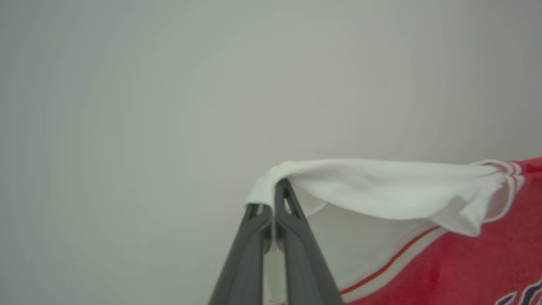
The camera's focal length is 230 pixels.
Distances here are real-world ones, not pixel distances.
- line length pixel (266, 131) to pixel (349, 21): 0.150 m
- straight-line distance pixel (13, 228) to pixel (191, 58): 0.270 m
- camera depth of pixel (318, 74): 0.254 m
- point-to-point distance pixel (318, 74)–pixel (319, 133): 0.065 m
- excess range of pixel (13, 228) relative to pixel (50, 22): 0.036 m
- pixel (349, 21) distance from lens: 0.249 m
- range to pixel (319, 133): 0.269 m
